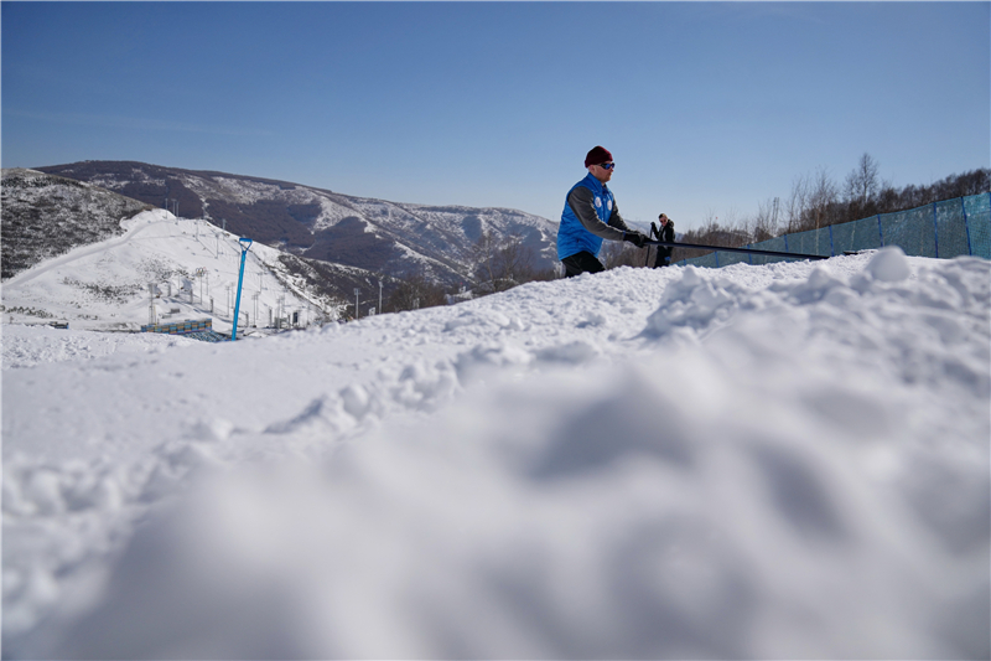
Q1. depth of the man in blue jacket
In centimeters, please.
A1. 455 centimetres

Q2. Tell me how far into the scene the long metal bar sits, measured from the camera. In centimeters, please.
A2. 448 centimetres

Q3. Tell me the distance between the long metal bar at pixel (735, 249) and the spot at (954, 449). In centimeters, please.
A3. 193 centimetres

Q4. Estimate depth: the spot at (954, 449). In centimeters, please.
A4. 339 centimetres

Q5. Estimate depth: the spot at (577, 502). In centimeters, please.
A5. 339 centimetres

